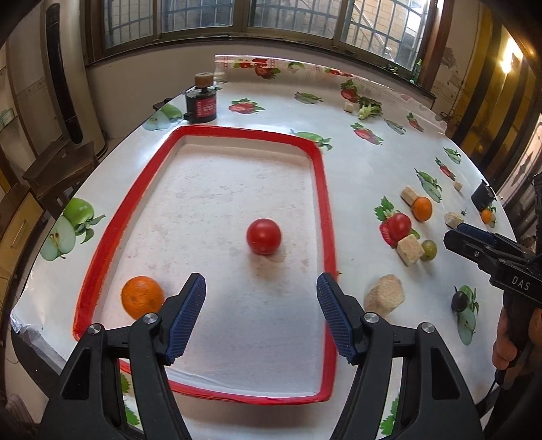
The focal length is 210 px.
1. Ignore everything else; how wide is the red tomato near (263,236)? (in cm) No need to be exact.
3 centimeters
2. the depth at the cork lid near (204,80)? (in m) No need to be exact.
0.28 meters
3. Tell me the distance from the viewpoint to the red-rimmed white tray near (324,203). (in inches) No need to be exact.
8 inches
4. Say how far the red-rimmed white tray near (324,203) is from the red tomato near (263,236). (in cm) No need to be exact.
8 centimeters
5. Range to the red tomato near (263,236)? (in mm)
177 millimeters
